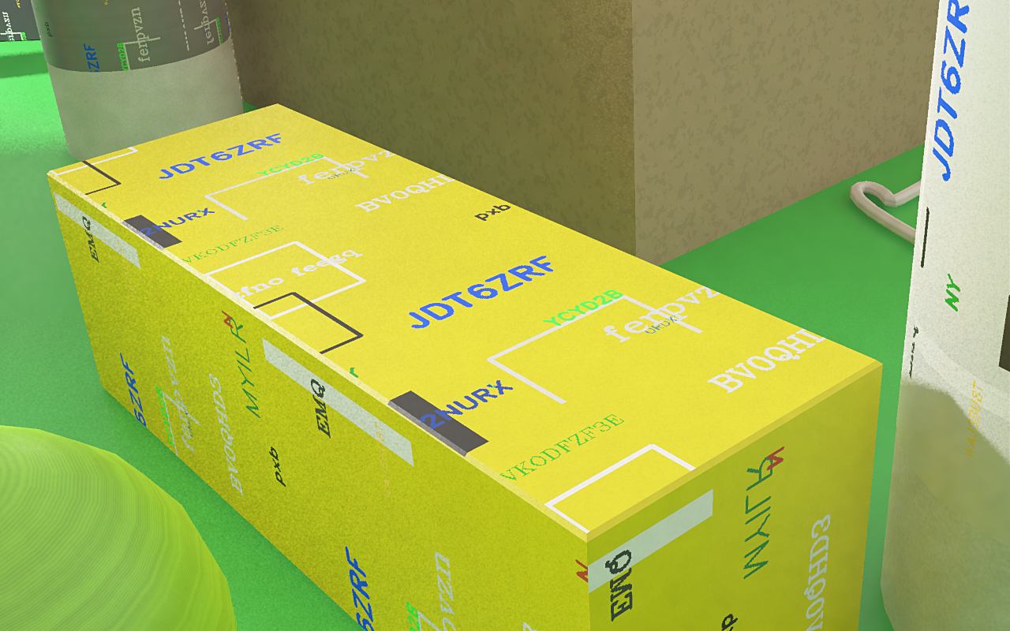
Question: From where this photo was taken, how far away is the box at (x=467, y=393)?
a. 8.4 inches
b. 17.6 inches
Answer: a

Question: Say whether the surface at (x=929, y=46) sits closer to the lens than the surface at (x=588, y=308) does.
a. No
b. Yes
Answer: a

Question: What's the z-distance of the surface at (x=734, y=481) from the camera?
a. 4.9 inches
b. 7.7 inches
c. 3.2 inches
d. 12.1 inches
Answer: b

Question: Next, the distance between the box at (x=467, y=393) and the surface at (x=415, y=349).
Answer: 0.7 inches.

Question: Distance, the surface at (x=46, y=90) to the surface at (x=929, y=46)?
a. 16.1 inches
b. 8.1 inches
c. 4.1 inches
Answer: a

